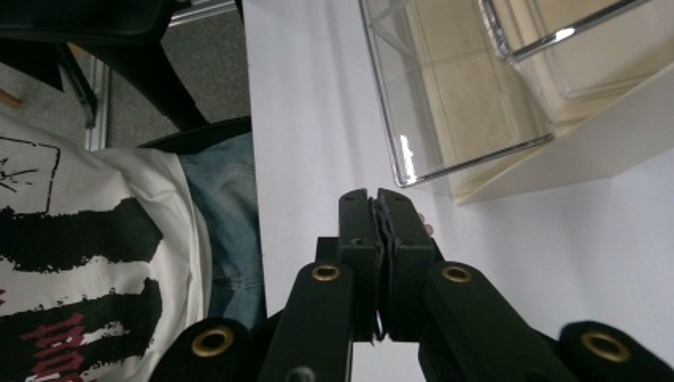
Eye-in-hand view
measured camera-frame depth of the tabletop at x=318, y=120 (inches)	13.3
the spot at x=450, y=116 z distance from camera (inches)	12.2
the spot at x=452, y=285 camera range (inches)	2.6
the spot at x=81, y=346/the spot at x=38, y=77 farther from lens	spot at x=38, y=77
